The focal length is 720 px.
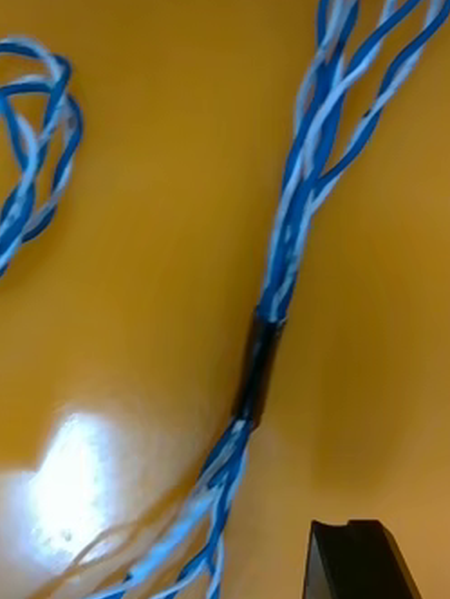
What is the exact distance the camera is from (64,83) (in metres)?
0.090

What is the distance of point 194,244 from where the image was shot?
105mm

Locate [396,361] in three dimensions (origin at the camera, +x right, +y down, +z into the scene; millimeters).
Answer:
(26, 9, 115)

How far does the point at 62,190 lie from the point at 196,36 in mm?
28

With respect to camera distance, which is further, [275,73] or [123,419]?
[123,419]

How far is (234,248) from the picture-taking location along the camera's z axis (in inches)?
4.14

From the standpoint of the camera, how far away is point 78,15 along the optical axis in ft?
0.296

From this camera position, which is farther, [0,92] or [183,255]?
[183,255]

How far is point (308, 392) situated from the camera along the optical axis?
0.381 ft

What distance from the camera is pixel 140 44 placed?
9.2 centimetres

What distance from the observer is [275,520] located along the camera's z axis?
0.126 meters

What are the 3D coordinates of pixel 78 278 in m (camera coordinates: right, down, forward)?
(-0.022, -0.003, 0.106)

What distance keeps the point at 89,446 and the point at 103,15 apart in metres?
0.068

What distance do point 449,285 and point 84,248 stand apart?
0.178 feet

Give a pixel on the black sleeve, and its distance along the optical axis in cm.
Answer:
[257,368], 11.2 cm

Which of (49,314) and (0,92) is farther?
(49,314)

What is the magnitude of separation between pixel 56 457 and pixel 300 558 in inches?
1.77

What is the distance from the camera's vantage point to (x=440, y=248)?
0.107 meters
